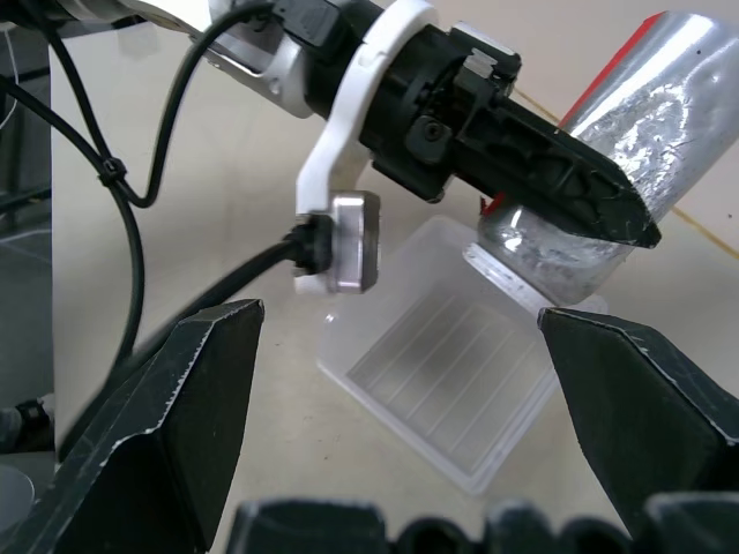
### I want to know how far the box at 445,387 is from the camera. Measure in cm. A rough figure will do. Leave out the unit.
24

### From the camera's point of view, is the surface at 196,402 more than 3.7 centimetres away? Reply YES or NO.
YES

### Tell me the distance between the surface at 196,402 and the box at 445,387. Measure in cm. A rough figure will do. Leave out the unit.
20

### Let me know how far beyond the surface at 194,25 the surface at 323,471 sits along the viewing direction. Measure in cm. A rough figure will do. Leave out the unit.
5

### The surface at 323,471 and the surface at 341,414: distance? Measure in cm. A rough figure will do. Leave out the unit.
3

### I wonder if the surface at 646,69 is further away from the camera than the surface at 341,414. Reply YES or NO.
NO

### Need depth of the surface at 523,424 from the camera. Measure in cm. A rough figure will do. Leave out the unit.
23

